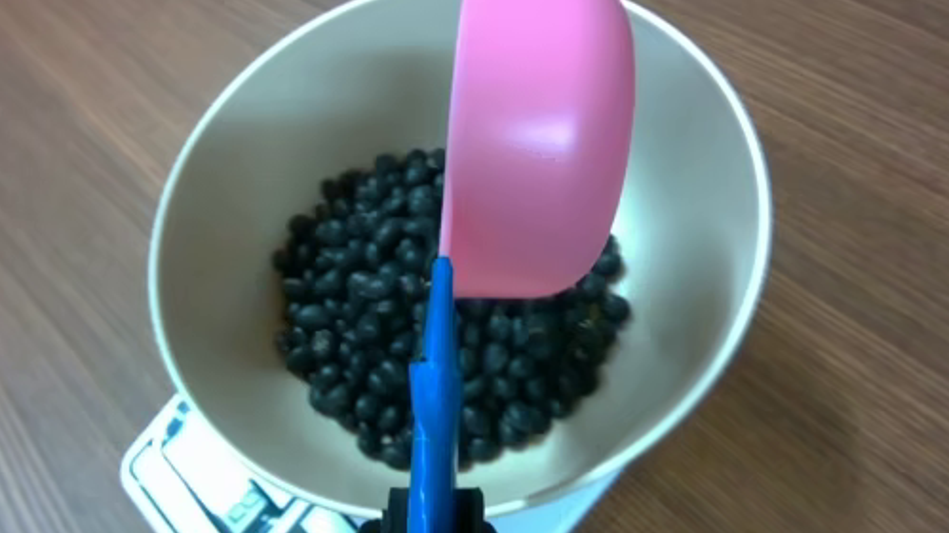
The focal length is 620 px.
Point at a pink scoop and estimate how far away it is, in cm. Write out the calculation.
Pixel: (544, 67)
Endpoints: (450, 134), (628, 148)
Span in pixels = sqrt((628 - 450)**2 + (148 - 134)**2) = 179 px
Actual span ~ 3.4 cm
Depth = focal length * actual span / span in pixels = 620 * 3.4 / 179 = 11.8 cm
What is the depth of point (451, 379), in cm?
9.0
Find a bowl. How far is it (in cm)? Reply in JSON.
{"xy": [337, 99], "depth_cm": 21.8}
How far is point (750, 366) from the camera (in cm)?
23.2
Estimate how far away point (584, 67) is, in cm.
11.2
